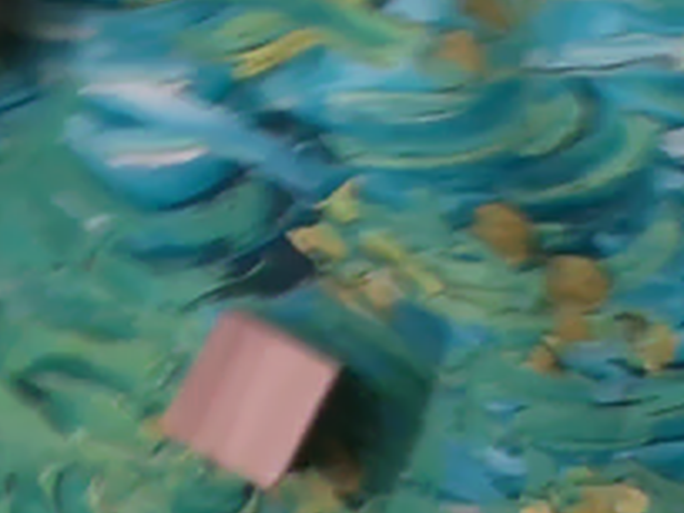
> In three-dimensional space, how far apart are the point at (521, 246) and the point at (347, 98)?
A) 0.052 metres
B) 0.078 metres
A
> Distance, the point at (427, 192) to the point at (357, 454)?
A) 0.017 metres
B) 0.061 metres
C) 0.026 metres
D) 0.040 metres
B
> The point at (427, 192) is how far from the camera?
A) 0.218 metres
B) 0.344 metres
B
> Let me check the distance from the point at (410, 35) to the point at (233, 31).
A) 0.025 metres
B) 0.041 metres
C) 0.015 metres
B
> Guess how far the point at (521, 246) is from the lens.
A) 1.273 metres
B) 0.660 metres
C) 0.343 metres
C
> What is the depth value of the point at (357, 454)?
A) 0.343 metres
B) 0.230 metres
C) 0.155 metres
A
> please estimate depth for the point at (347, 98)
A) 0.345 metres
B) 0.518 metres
A
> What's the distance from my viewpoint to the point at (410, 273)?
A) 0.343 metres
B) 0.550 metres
A
